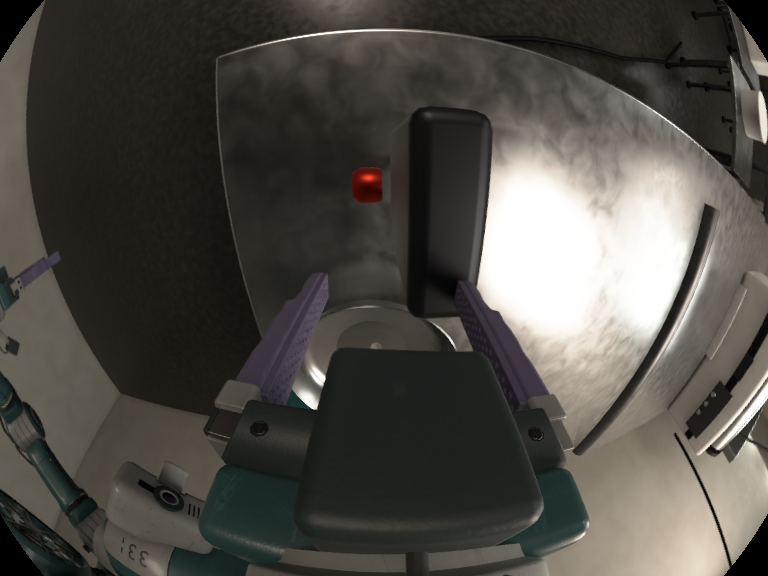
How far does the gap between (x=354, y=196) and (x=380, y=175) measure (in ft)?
0.13

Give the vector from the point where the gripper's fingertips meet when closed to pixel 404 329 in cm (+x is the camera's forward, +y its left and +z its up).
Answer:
(34.2, -3.4, -7.9)

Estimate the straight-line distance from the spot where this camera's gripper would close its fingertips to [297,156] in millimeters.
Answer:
307

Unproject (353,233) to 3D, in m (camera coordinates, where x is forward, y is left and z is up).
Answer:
(0.425, 0.049, 0.088)

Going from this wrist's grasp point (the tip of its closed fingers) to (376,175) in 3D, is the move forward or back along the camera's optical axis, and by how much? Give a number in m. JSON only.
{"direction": "forward", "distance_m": 0.114}

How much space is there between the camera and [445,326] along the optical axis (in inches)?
20.74

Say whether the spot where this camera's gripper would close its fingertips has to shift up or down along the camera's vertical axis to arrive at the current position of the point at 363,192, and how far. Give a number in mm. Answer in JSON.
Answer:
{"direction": "up", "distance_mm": 107}

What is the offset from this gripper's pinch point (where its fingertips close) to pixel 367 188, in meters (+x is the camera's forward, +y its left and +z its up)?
(0.116, 0.024, 0.111)

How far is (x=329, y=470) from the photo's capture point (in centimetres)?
2.7

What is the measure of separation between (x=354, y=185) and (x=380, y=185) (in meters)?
0.03

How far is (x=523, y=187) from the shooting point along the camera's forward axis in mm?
391

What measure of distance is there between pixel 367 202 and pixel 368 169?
0.128ft

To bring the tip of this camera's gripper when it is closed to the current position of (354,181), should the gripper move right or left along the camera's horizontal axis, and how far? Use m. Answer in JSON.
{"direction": "left", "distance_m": 0.039}

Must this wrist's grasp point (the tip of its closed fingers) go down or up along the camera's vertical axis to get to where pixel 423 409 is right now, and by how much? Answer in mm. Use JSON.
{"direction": "down", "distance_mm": 18}

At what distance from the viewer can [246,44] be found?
79.1 centimetres

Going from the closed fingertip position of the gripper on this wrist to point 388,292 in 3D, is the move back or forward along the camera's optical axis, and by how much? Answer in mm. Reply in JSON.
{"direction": "forward", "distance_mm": 313}

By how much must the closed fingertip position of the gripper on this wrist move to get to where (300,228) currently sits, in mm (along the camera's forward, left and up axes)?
(247, 141, 97)

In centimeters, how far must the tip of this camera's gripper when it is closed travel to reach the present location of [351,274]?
30.0

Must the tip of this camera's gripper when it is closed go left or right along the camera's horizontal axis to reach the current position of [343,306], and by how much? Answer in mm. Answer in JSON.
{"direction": "left", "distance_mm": 68}

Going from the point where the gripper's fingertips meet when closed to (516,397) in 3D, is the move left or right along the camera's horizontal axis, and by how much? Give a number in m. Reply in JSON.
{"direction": "right", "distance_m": 0.040}
